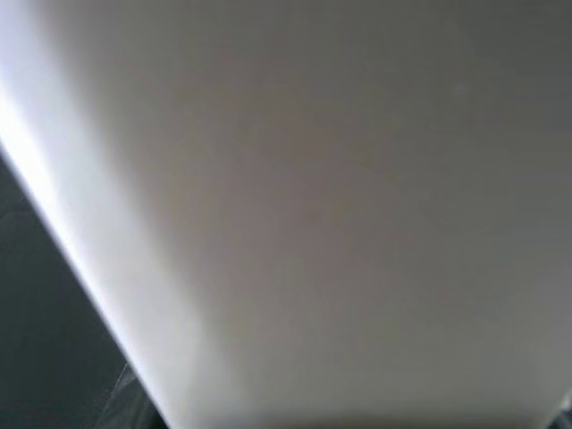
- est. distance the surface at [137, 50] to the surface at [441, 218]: 51mm
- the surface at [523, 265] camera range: 57mm
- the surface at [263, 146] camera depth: 52mm
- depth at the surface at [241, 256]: 59mm
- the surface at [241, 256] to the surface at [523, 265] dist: 45mm
